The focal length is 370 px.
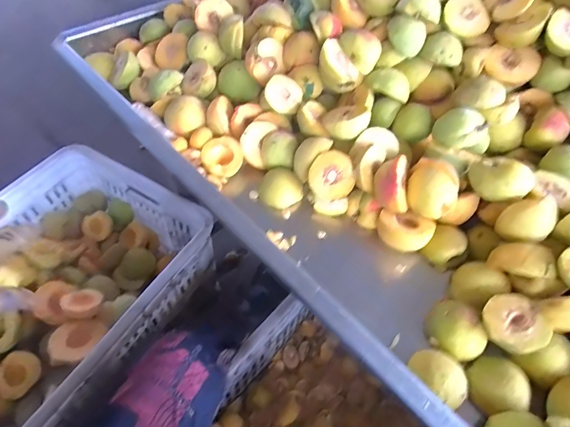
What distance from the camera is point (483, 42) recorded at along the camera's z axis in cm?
53.5

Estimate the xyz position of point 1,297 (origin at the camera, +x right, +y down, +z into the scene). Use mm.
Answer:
(-270, 81, 358)

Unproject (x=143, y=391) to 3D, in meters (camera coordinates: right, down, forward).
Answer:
(-0.122, 0.154, 0.324)

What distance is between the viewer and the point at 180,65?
2.040 ft

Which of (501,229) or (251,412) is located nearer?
(501,229)

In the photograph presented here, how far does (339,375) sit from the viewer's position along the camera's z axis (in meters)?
0.60

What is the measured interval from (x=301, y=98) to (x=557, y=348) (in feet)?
1.40

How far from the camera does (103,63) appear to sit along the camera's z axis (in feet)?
2.16

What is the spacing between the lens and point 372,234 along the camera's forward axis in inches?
19.14

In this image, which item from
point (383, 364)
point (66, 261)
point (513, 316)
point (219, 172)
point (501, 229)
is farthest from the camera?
point (66, 261)

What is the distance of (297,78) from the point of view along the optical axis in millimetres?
554

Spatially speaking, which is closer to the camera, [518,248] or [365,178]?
[518,248]

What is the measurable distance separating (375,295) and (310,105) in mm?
274

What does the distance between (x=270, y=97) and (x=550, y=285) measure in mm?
403

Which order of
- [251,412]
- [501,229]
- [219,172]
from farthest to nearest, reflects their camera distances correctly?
[251,412] > [219,172] > [501,229]

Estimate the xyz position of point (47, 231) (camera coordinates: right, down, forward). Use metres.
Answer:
(-0.467, 0.035, 0.736)

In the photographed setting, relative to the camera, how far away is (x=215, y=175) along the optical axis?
50.5 cm

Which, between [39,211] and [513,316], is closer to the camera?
[513,316]

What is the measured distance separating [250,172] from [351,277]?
0.22 m

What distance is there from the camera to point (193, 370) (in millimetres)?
338

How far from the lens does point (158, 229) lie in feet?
2.57

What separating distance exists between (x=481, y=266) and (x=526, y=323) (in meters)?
0.07

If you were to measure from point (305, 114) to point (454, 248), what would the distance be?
254mm
